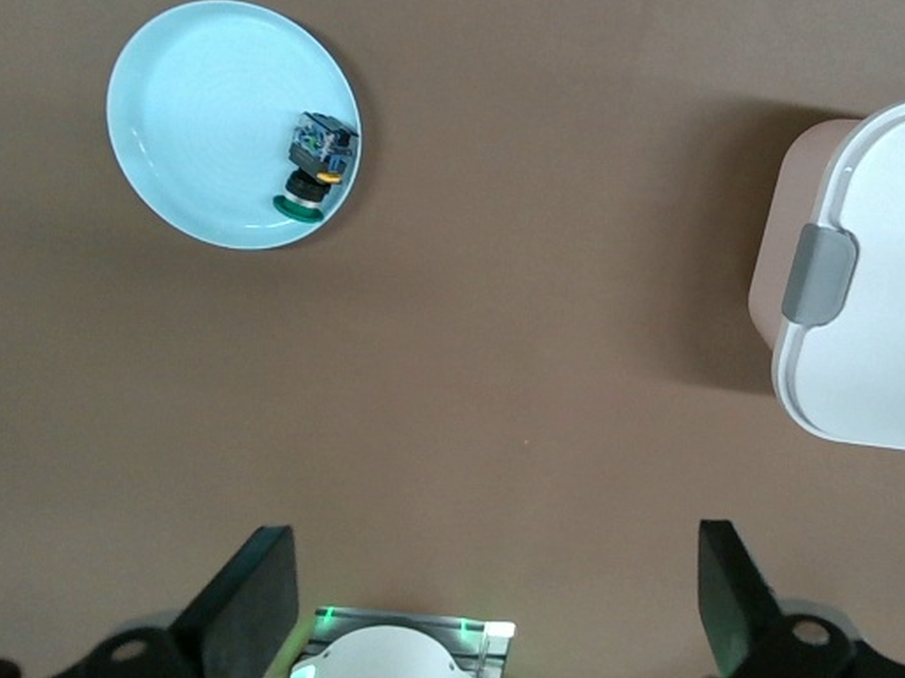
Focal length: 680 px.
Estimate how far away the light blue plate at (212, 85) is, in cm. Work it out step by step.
Real size ~ 18.2 cm
Edge pixels: (181, 229), (273, 12)
Apparent size = sqrt((273 - 181)**2 + (229 - 12)**2) = 236 px
Distance = focal length * real size / apparent size = 680 * 18.2 / 236 = 52.4 cm
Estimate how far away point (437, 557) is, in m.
0.666
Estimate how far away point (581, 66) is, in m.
0.530
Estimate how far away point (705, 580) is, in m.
0.143
